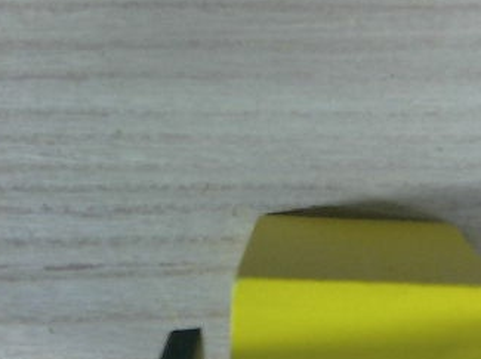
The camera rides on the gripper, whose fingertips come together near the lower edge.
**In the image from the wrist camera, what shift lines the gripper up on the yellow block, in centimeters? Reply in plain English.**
Go 0.1 cm to the right and 2.5 cm up.

